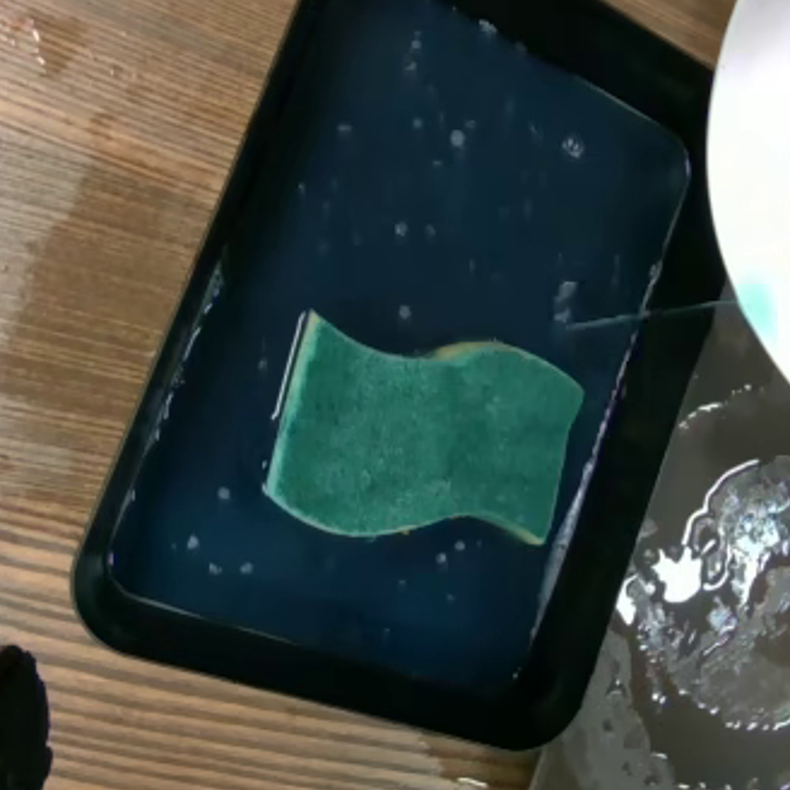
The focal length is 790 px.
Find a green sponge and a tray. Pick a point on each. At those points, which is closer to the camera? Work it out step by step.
Green sponge: pixel (422, 437), depth ≈ 27.7 cm
Tray: pixel (466, 203), depth ≈ 31.0 cm
Depths: 27.7 < 31.0
Answer: green sponge
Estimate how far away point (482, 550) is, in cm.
31.7
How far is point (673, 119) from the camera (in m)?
0.331
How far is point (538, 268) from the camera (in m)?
0.320
